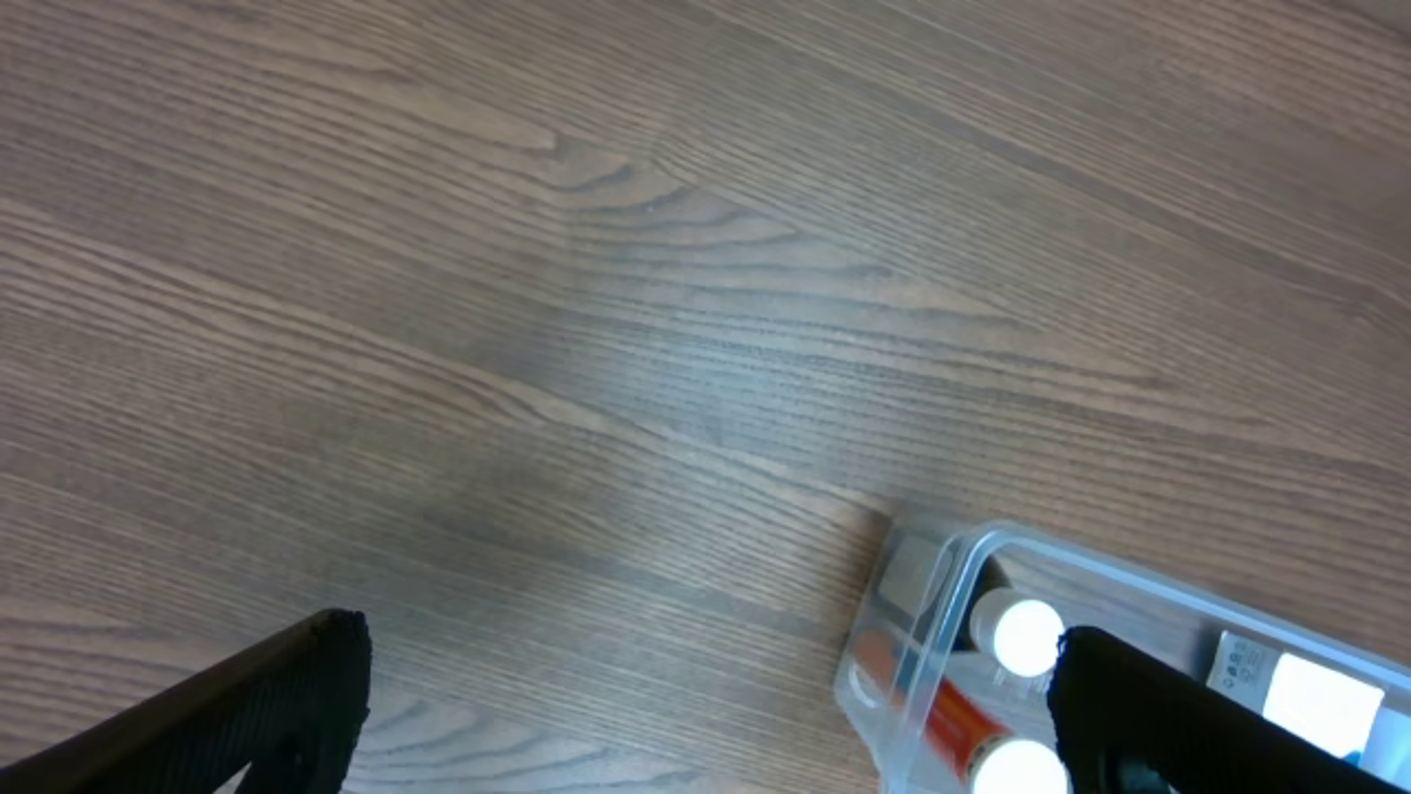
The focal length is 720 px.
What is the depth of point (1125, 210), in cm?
40.9
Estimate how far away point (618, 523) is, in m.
0.36
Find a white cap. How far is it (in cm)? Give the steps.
Pixel: (1017, 625)
Edge pixels: (1003, 664), (1028, 598)
Apparent span = sqrt((1028 - 1003)**2 + (664 - 598)**2) = 71 px
Physical span ~ 2.7 cm
Depth = focal length * physical span / apparent span = 720 * 2.7 / 71 = 27.4 cm
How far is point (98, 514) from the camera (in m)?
0.32
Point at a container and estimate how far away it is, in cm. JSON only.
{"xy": [962, 574], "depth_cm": 29.5}
